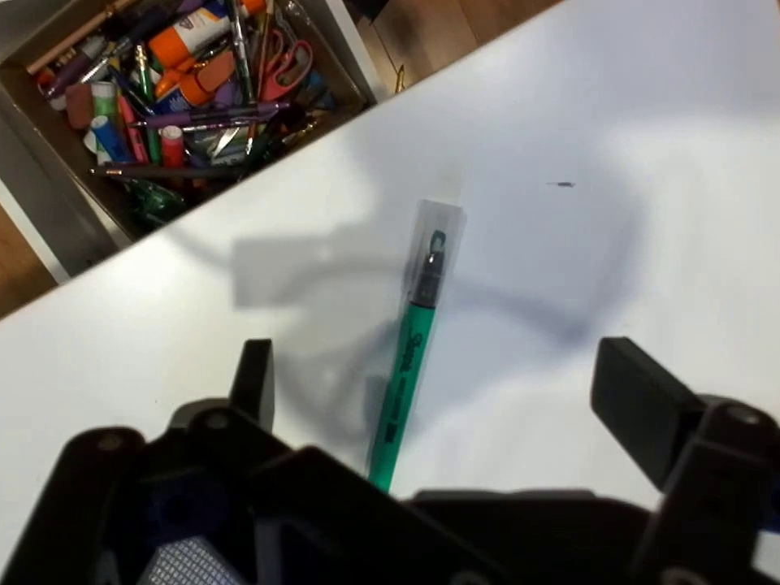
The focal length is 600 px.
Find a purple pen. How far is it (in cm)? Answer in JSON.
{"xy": [185, 119], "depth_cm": 51.9}
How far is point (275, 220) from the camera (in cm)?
22.9
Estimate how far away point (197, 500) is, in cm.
11.5
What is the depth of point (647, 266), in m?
0.252
